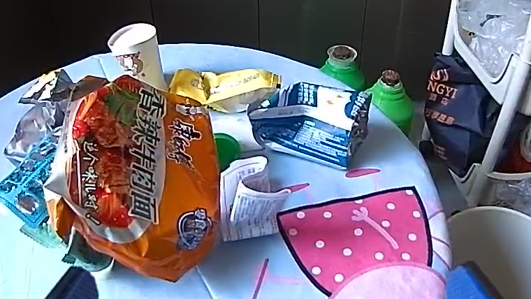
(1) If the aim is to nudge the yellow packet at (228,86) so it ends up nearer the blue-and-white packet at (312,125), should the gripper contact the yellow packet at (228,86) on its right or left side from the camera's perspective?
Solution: left
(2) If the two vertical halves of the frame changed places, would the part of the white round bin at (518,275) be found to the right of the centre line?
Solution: no
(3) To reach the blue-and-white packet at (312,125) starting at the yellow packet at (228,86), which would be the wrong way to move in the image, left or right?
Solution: left
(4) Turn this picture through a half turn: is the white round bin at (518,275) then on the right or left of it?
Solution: left
